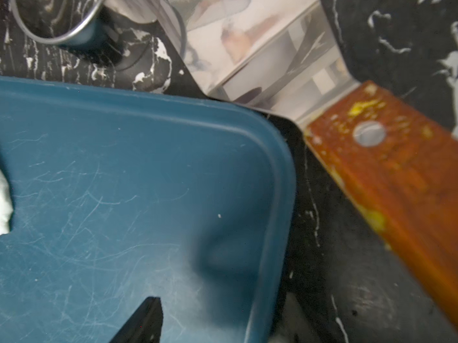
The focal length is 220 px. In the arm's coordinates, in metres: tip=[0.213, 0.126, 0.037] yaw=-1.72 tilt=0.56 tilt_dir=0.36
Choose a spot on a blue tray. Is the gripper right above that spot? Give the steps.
Blue tray: at (154, 184)
Going straight down, the gripper lands at: (235, 289)
Error right in the picture ≈ -0.049 m
Error up in the picture ≈ 0.050 m
Picture right, in the arm's axes = (cos(yaw), sin(yaw)) = (cos(-1.72), sin(-1.72)) = (-0.149, -0.989)
Picture up, in the arm's axes = (-sin(yaw), cos(yaw)) = (0.989, -0.149)
Move = error right × picture right + error up × picture up = -0.049 × (-0.149, -0.989) + 0.050 × (0.989, -0.149) = (0.057, 0.041) m
New position = tip + move = (0.213, 0.126) + (0.057, 0.041) = (0.270, 0.167) m
Distance to move = √(0.057² + 0.041²) = 0.070 m
Lined up (within 0.02 m)? 0.070 ≥ 0.02, so no
